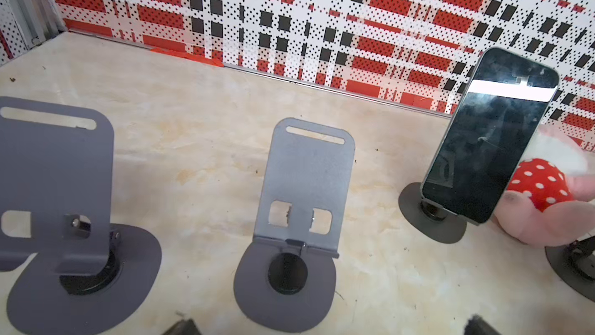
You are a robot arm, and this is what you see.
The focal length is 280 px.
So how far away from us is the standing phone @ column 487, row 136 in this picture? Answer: Looks like 26.6 centimetres.
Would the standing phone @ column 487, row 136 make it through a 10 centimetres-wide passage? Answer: yes
